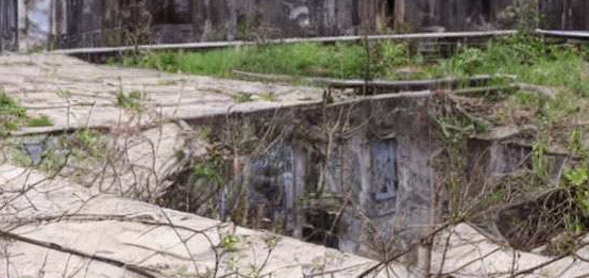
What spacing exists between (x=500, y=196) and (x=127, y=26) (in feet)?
46.1

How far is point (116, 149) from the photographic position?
32.7ft

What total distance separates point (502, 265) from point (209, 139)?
5.22 metres

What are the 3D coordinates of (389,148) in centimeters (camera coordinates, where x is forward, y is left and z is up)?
(1563, -123, -12)

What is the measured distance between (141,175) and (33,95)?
455 cm

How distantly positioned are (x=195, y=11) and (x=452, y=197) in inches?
692

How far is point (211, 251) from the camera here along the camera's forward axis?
6.86 meters

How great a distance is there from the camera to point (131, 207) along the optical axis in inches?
312

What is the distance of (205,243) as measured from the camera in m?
7.00

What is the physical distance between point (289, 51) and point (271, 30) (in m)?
4.19

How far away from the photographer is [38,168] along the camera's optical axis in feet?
30.9

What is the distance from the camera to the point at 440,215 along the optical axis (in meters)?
8.27

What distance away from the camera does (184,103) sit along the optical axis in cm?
1321

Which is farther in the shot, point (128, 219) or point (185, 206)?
point (185, 206)

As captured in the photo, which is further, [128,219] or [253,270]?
[128,219]

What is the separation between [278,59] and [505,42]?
4.88 meters

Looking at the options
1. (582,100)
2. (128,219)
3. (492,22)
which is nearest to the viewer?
(128,219)

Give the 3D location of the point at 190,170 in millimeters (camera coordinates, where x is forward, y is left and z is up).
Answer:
(10739, 928, -286)

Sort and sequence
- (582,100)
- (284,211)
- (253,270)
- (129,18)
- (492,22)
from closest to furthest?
(253,270) → (284,211) → (582,100) → (129,18) → (492,22)

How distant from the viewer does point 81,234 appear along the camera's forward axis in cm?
725

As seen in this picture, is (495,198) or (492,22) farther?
(492,22)

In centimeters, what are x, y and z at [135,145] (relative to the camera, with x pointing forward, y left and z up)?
(1056, 140, -6)

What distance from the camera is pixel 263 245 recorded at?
692 centimetres
